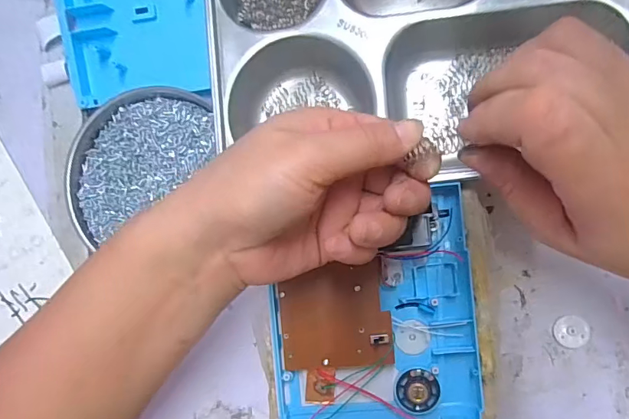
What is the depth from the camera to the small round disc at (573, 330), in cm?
31.6
